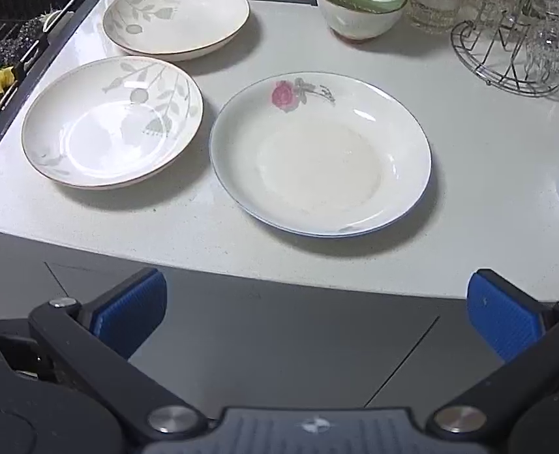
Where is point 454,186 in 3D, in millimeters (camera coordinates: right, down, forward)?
(170, -37, 454)

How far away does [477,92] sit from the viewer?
1.773ft

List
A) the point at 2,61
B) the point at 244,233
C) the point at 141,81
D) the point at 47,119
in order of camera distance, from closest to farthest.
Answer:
the point at 244,233 < the point at 47,119 < the point at 141,81 < the point at 2,61

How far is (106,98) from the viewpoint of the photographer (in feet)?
1.598

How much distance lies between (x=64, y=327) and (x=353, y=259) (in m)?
0.331

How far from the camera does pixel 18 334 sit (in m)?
0.089

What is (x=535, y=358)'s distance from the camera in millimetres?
76

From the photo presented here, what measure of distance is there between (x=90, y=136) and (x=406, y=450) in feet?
1.544

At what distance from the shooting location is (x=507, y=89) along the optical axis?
1.797 feet

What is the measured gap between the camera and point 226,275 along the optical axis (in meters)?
0.391

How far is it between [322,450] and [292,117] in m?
0.447

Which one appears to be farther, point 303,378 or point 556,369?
point 303,378

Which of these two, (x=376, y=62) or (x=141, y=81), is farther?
(x=376, y=62)

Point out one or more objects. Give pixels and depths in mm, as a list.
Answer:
- rose-patterned plate [319,156]: 459 mm
- white countertop [482,169]: 468 mm
- leaf-patterned plate [112,121]: 474 mm

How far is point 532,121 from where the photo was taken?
1.699 feet

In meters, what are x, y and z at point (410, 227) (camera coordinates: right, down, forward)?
(0.116, 0.002, 0.424)

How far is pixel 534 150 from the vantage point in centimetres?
49.0

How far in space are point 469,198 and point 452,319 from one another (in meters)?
0.119
